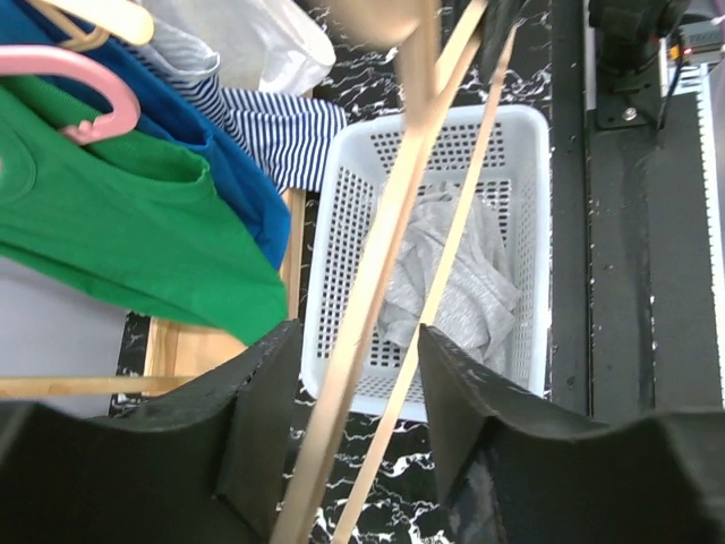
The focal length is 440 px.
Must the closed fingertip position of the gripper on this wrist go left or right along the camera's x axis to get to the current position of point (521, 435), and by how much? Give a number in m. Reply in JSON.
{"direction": "right", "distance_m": 0.022}

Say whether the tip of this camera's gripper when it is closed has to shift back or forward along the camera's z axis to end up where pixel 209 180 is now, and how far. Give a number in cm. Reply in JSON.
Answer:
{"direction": "forward", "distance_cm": 27.6}

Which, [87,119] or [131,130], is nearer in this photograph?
[87,119]

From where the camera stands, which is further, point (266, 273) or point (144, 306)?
point (144, 306)

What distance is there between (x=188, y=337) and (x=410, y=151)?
0.67 metres

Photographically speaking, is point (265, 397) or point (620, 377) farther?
point (620, 377)

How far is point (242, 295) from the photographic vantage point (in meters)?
0.58

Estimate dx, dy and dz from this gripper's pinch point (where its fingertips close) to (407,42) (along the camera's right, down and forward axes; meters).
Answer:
(0.012, -0.074, -0.046)

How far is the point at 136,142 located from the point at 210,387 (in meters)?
0.35

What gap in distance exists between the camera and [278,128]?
2.070 feet

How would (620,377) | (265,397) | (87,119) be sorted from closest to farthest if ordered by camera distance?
(265,397)
(87,119)
(620,377)

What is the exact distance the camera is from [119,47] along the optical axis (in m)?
0.34

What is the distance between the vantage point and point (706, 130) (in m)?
0.51

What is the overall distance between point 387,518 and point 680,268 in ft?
1.48

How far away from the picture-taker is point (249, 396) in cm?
8.5

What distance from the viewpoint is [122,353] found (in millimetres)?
773

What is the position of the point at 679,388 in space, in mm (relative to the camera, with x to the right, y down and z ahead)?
(333, 119, 462)

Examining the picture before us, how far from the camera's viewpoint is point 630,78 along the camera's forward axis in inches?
21.28

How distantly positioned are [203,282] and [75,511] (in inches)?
22.57

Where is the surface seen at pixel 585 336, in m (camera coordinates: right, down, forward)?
(0.260, 0.070, 0.516)

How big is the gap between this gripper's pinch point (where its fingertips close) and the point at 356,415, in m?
0.47

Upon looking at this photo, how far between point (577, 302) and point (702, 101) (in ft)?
0.91

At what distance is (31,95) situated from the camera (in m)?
0.30

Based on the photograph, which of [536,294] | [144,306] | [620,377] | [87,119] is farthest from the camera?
[144,306]

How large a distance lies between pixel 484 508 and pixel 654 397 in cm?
50.0

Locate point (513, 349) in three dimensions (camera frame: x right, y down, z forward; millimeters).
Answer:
(168, 83, 496)

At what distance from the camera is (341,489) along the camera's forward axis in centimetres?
57.7
